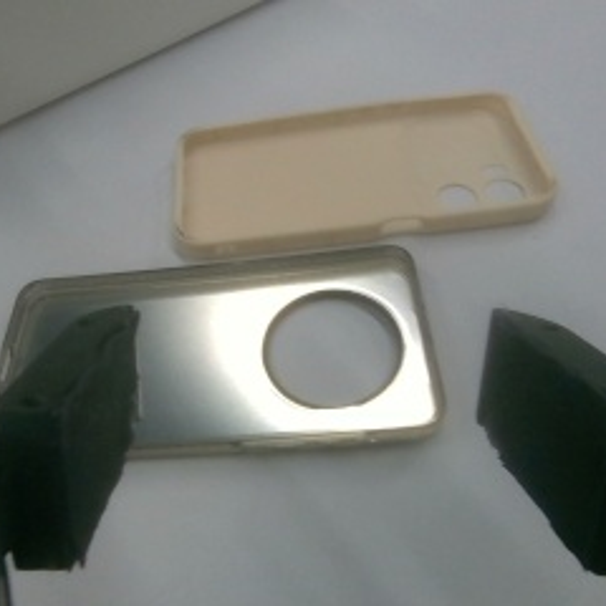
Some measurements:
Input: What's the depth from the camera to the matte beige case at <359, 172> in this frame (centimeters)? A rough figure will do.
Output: About 26 cm from the camera.
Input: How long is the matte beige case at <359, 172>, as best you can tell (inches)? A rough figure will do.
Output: Best guess, 7 in.
